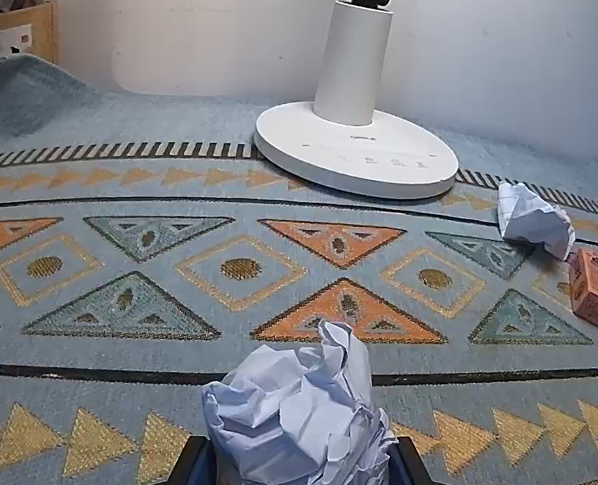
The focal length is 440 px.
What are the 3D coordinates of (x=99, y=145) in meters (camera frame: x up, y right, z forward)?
(0.082, -0.152, 0.309)

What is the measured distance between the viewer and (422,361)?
0.17 meters

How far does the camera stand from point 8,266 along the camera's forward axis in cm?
18.8

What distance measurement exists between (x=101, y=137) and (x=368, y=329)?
0.873 ft

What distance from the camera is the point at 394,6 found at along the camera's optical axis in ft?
1.21

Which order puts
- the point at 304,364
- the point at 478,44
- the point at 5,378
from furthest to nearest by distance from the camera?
the point at 478,44
the point at 5,378
the point at 304,364

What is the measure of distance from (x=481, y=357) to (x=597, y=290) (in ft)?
0.32

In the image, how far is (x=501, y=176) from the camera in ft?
1.19

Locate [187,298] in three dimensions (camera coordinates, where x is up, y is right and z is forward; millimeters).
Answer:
(-24, -48, 185)

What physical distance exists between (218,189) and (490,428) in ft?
0.66

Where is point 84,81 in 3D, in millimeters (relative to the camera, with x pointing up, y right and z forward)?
(171, -208, 381)

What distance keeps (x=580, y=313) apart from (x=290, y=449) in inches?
8.24

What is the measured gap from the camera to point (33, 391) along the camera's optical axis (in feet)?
0.44

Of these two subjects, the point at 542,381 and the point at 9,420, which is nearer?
the point at 9,420

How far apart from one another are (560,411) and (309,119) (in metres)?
0.27

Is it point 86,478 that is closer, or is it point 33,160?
point 86,478

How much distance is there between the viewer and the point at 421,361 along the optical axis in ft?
0.57

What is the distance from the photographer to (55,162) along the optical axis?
28.2 cm

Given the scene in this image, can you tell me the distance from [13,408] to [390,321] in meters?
0.16

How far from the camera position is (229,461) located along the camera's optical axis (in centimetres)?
9.6

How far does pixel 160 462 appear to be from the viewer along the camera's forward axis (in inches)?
4.76

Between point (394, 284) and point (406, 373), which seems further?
point (394, 284)

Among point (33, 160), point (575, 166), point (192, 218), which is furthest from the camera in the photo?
point (575, 166)
